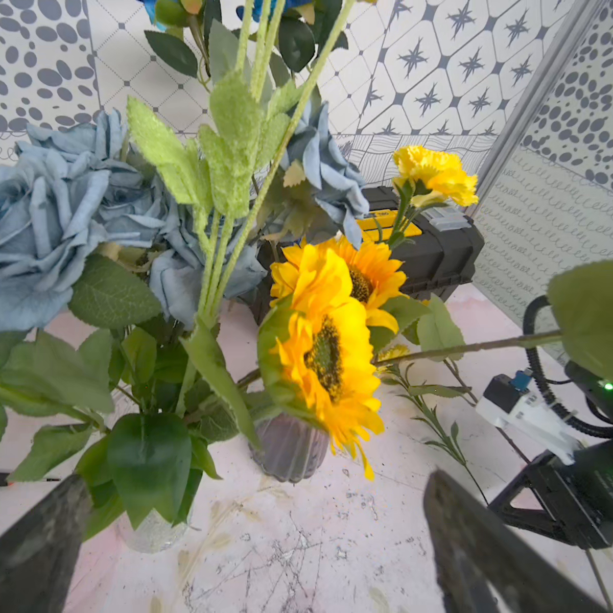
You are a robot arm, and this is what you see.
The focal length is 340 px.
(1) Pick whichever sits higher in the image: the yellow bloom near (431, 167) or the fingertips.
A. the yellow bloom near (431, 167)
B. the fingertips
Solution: A
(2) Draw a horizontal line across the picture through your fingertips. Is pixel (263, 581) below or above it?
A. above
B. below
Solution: B
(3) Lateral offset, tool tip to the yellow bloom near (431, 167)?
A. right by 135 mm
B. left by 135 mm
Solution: A
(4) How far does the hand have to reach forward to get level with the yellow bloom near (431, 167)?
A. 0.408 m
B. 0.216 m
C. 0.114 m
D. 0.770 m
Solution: B
